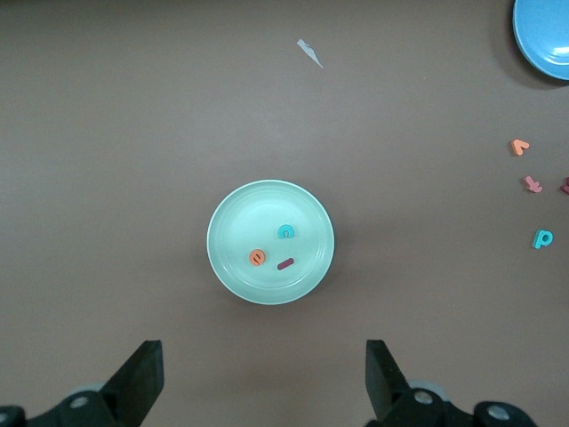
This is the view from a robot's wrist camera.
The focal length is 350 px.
Prompt: Would you say the green plate seen at (230, 268) sits under 800 mm away from the camera?
Response: yes

Prompt: i need the depth for the point at (303, 229)
No need to be exact. Tell me briefly.
Response: The camera is 549 mm from the point at (303, 229).

Prompt: Estimate how far from the lens the point at (465, 97) is. No need to be exact. Tell me briefly.
Response: 536 mm from the camera.

Prompt: Is the point at (354, 334) at less than 1000 mm from the camera?
Response: yes

